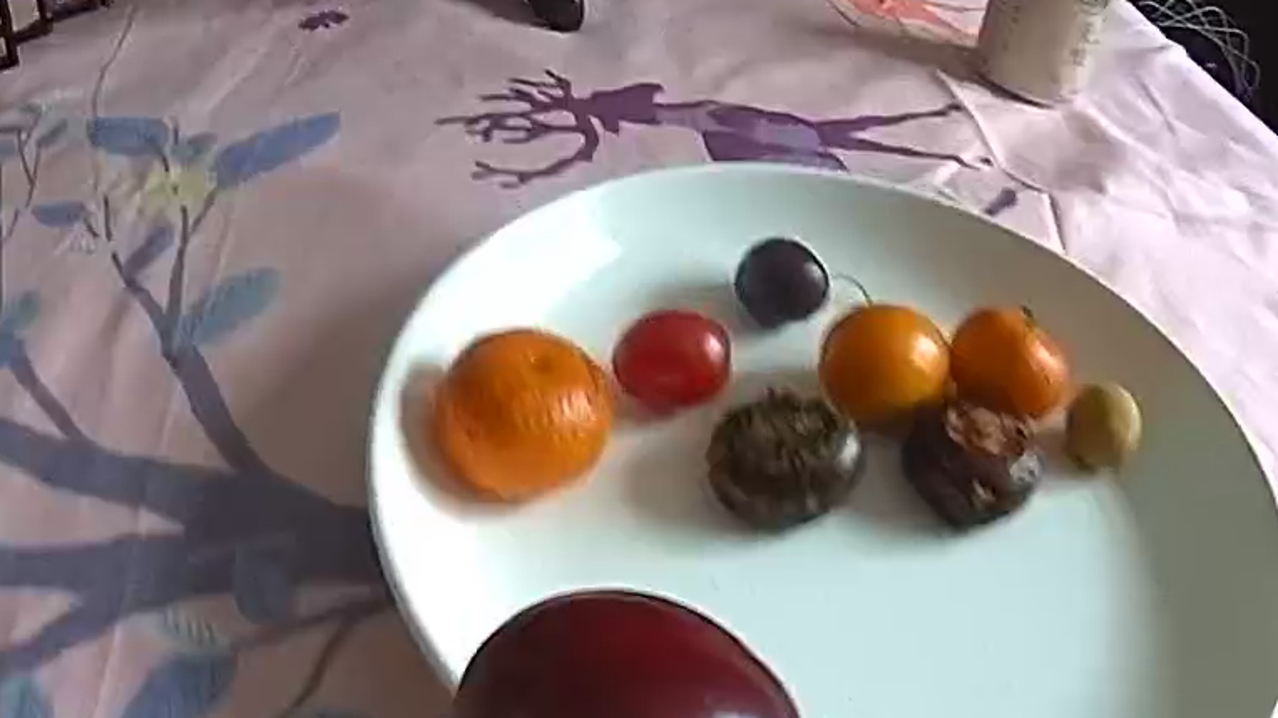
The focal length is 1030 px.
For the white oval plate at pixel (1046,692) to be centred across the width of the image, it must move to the left.
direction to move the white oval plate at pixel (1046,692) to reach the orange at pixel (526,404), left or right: left
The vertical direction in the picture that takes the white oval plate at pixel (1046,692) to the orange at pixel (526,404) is up.
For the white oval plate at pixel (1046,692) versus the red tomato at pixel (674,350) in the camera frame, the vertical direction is down.
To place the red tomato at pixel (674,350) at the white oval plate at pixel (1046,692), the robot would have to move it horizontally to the right in the image.
